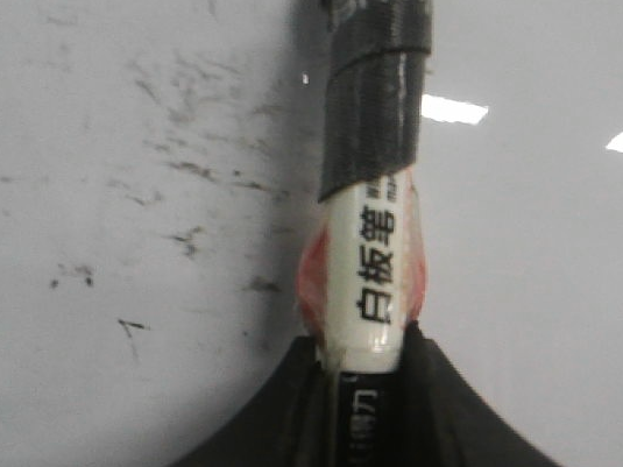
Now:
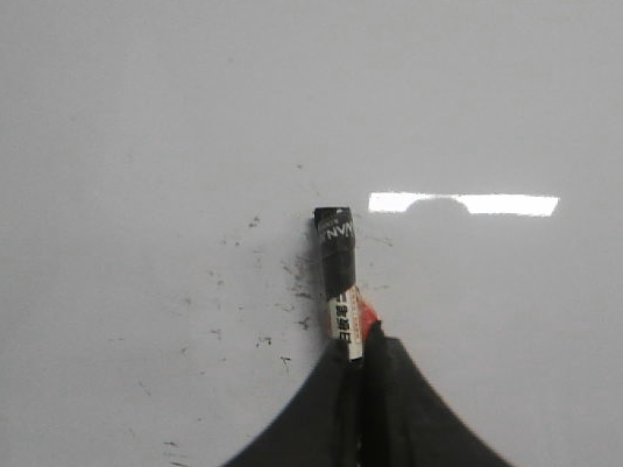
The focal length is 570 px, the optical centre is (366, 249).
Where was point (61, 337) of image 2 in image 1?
out of view
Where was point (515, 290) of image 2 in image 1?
out of view
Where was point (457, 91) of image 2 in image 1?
out of view
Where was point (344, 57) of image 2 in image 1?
out of view
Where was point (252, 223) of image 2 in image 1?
out of view
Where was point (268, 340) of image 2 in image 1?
[83, 275]
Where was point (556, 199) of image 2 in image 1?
out of view
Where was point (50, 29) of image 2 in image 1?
out of view
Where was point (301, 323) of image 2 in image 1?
[178, 240]
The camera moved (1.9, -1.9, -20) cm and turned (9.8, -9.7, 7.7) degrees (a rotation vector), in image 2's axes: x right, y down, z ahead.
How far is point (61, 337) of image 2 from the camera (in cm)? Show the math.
Match in image 1: out of view, so can't triangulate
Depth ~ 32.3 cm
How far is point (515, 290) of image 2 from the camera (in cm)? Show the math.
Match in image 1: out of view, so can't triangulate
Depth ~ 33.9 cm
